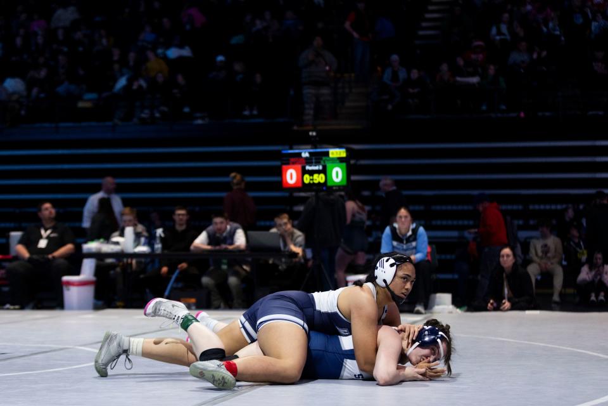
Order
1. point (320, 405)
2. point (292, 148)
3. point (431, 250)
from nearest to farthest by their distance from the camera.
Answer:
point (320, 405) < point (431, 250) < point (292, 148)

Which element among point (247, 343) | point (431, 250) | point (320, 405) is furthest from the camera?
point (431, 250)

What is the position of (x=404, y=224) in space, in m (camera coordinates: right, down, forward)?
(1.22, 0.26, 12.06)

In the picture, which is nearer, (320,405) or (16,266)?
(320,405)

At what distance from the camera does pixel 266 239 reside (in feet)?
42.5

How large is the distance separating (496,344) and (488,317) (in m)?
2.80

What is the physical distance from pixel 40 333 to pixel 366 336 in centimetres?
489

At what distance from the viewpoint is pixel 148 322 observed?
10.9 m

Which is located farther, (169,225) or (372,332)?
(169,225)

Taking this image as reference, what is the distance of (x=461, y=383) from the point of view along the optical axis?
20.8 feet

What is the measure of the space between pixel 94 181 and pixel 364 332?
1291 cm

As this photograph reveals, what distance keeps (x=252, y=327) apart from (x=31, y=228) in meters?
7.94

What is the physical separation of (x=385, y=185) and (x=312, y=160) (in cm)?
192

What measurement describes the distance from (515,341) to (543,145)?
326 inches

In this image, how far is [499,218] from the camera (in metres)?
13.0

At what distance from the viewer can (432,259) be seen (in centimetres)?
1271

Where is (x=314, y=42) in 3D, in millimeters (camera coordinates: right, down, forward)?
(182, -2797, 17328)

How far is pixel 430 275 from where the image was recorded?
12.4 meters

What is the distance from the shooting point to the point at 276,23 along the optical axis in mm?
19203

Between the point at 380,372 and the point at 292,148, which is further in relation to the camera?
the point at 292,148

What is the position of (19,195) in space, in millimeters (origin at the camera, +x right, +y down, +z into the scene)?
(-5317, -148, 18578)

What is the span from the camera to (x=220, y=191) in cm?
1767

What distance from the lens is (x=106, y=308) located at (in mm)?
13352
